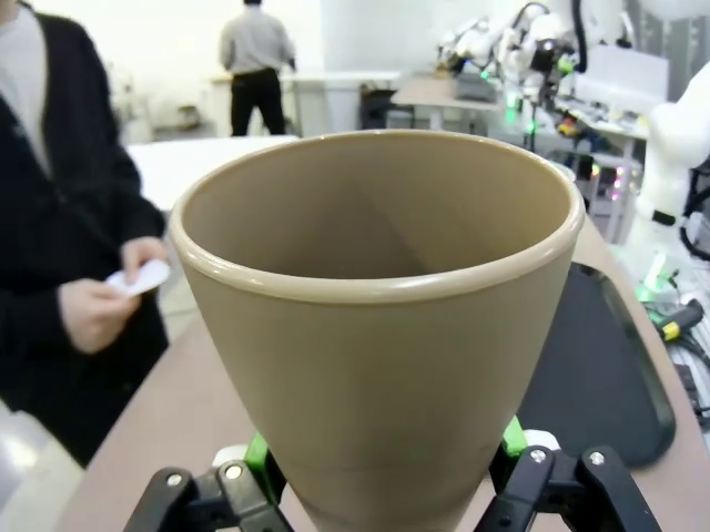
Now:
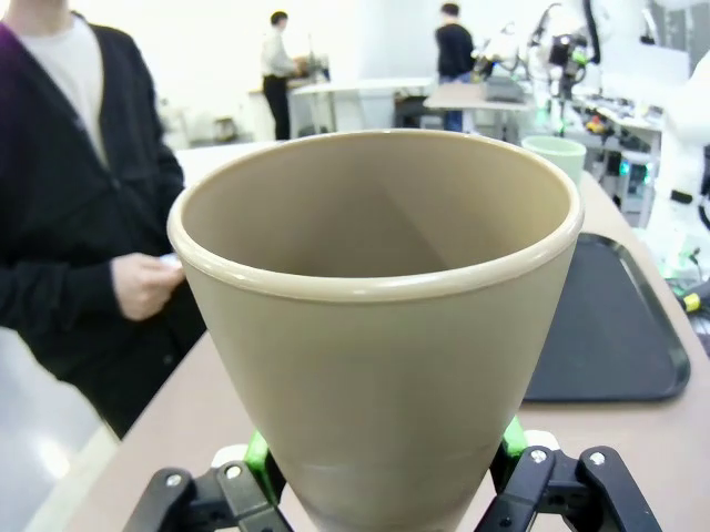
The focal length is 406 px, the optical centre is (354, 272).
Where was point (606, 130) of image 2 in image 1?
[578, 133]
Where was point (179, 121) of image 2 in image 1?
[142, 108]
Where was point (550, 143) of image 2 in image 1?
hidden
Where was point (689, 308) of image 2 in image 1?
[668, 337]
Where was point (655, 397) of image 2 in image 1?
[637, 460]
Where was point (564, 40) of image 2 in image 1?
[547, 45]
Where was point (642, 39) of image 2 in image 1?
[619, 42]
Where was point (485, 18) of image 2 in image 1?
[458, 13]
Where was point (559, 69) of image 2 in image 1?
[541, 75]
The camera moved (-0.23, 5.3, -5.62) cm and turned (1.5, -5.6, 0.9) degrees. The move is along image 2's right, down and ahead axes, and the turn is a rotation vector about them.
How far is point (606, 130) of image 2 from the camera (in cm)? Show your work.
Match in image 1: (578, 133)
Lens distortion: too large to triangulate
Depth ≈ 183.6 cm
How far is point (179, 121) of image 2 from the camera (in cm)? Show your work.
Match in image 1: (142, 108)
Lens distortion: too large to triangulate
Depth ≈ 469.1 cm
